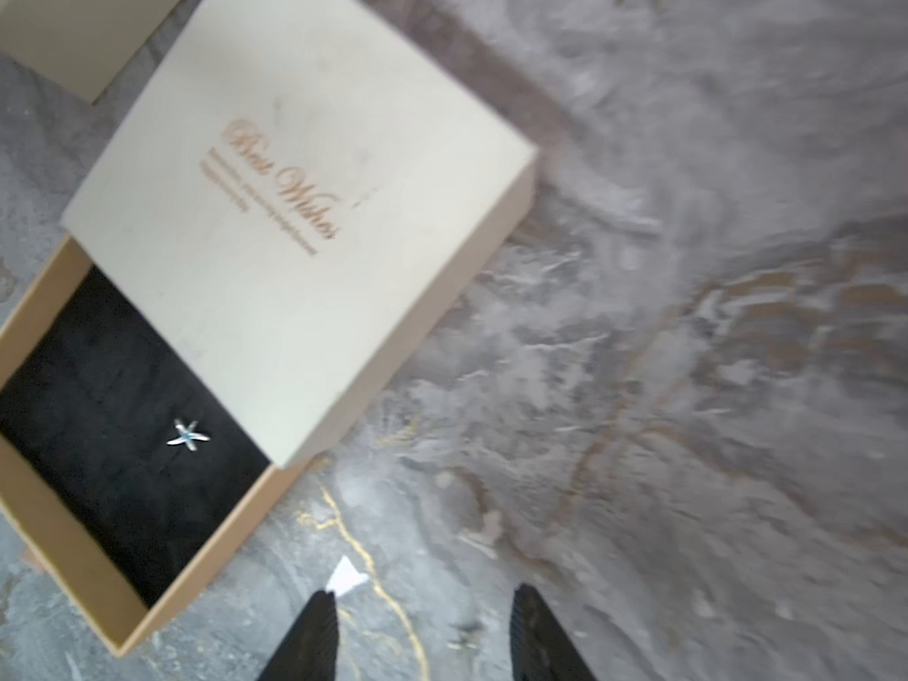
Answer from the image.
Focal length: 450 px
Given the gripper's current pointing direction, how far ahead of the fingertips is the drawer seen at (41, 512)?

46 millimetres in the pointing direction.

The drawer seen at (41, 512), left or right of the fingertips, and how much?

Around 127 millimetres left.

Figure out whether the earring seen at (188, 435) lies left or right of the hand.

Left, I think.

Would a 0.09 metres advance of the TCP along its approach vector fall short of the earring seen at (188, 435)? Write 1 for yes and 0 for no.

0

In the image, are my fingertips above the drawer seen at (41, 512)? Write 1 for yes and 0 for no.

0.

